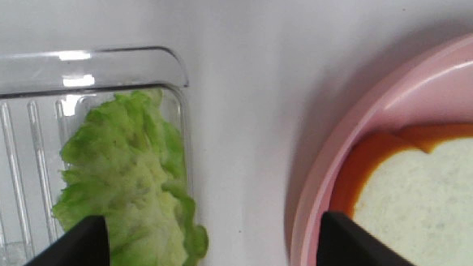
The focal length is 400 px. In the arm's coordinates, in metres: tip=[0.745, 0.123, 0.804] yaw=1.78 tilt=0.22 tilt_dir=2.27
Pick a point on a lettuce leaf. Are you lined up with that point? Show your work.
Lettuce leaf: pixel (126, 175)
Where the gripper would land: (211, 242)
Offset right in the image ~ -0.025 m
Offset up in the image ~ 0.001 m
Image right, in the arm's axes = (cos(yaw), sin(yaw)) = (cos(1.78), sin(1.78)) = (-0.208, 0.978)
Image up, in the arm's axes = (-sin(yaw), cos(yaw)) = (-0.978, -0.208)
Move = offset right * image right + offset up * image up = -0.025 * (-0.208, 0.978) + 0.001 * (-0.978, -0.208) = (0.004, -0.025) m
Goal = tip + move = (0.745, 0.123) + (0.004, -0.025) = (0.749, 0.098) m
Length of the move = sqrt(0.004**2 + (-0.025)**2) = 0.025 m
Lined up (within 0.02 m)? 0.025 >= 0.02, so no
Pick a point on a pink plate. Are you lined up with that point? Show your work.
Pink plate: pixel (430, 89)
Where the gripper would land: (211, 242)
Offset right in the image ~ 0.120 m
Offset up in the image ~ 0.036 m
Image right, in the arm's axes = (cos(yaw), sin(yaw)) = (cos(1.78), sin(1.78)) = (-0.208, 0.978)
Image up, in the arm's axes = (-sin(yaw), cos(yaw)) = (-0.978, -0.208)
Move = offset right * image right + offset up * image up = 0.120 * (-0.208, 0.978) + 0.036 * (-0.978, -0.208) = (-0.060, 0.110) m
Goal = tip + move = (0.745, 0.123) + (-0.060, 0.110) = (0.685, 0.233) m
Length of the move = sqrt((-0.060)**2 + 0.110**2) = 0.125 m
Lined up (within 0.02 m)? 0.125 >= 0.02, so no
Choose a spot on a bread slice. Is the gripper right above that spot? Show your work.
Bread slice: pixel (403, 183)
Where the gripper would land: (211, 242)
Offset right in the image ~ 0.099 m
Offset up in the image ~ -0.005 m, ignoring height (the point only appears above the landing spot because of the viewpoint)
Image right, in the arm's axes = (cos(yaw), sin(yaw)) = (cos(1.78), sin(1.78)) = (-0.208, 0.978)
Image up, in the arm's axes = (-sin(yaw), cos(yaw)) = (-0.978, -0.208)
Move = offset right * image right + offset up * image up = 0.099 * (-0.208, 0.978) + (-0.005) * (-0.978, -0.208) = (-0.016, 0.098) m
Goal = tip + move = (0.745, 0.123) + (-0.016, 0.098) = (0.729, 0.221) m
Length of the move = sqrt((-0.016)**2 + 0.098**2) = 0.099 m
Lined up (within 0.02 m)? 0.099 >= 0.02, so no
